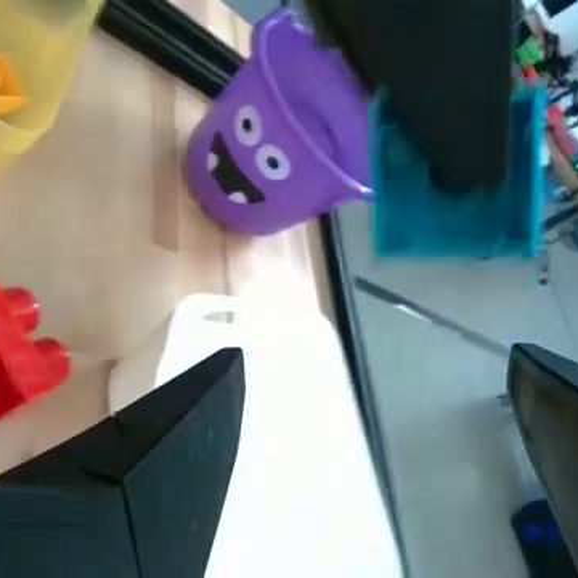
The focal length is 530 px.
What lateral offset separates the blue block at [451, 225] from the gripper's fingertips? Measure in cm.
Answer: Right: 1.1 cm.
